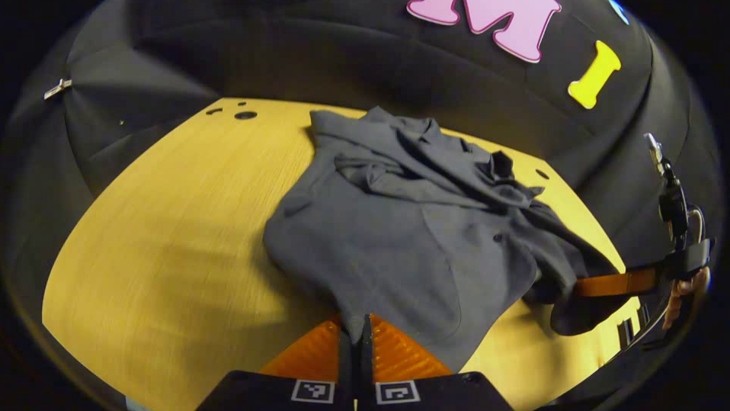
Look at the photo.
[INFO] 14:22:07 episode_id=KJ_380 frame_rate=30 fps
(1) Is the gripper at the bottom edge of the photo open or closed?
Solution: The gripper looks closed or nearly closed, with its two orange fingers close together.
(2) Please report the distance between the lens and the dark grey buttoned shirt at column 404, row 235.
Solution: About 0.288 m from the camera.
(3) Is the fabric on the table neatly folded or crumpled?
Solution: It is crumpled and loosely spread out rather than neatly folded.
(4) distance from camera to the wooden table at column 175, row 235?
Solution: It's about 0.221 m away.
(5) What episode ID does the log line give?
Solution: KJ_380
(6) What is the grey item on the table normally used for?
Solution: Wearing as clothing
